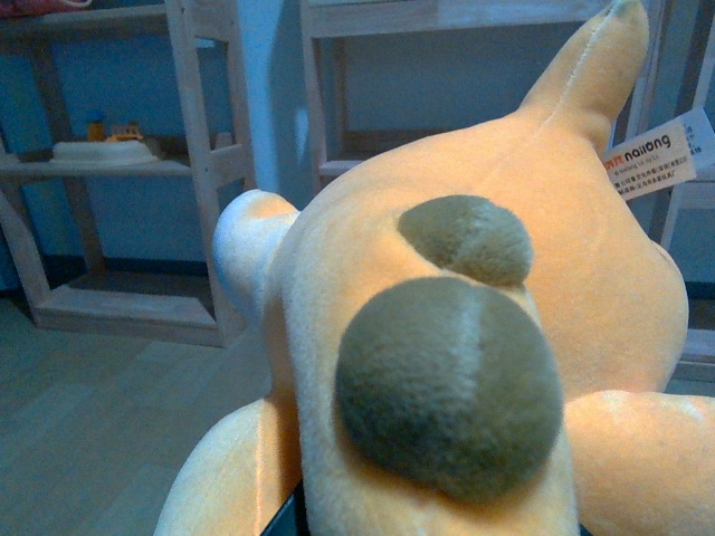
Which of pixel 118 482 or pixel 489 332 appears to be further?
pixel 118 482

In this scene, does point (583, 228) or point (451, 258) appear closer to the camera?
point (451, 258)

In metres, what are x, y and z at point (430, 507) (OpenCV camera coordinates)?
(0.010, 0.033, 0.062)

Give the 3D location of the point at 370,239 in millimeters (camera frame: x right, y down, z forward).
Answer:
(2, -6, 75)

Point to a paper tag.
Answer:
(659, 156)

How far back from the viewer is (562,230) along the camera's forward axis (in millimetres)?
115

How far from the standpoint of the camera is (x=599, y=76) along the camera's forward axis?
0.474 feet

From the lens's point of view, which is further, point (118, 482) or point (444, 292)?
point (118, 482)

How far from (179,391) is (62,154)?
714 mm

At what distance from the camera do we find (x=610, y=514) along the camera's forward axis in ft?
0.322

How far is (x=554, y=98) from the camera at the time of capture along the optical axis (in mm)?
148

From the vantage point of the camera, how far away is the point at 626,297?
11.8cm

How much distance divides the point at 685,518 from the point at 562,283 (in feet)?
0.184

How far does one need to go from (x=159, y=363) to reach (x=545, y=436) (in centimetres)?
126.8

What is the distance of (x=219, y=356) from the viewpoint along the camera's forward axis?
119.2 centimetres

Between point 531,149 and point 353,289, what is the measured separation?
0.089 metres

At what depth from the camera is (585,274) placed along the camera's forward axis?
0.113 meters

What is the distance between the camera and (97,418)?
0.990 m
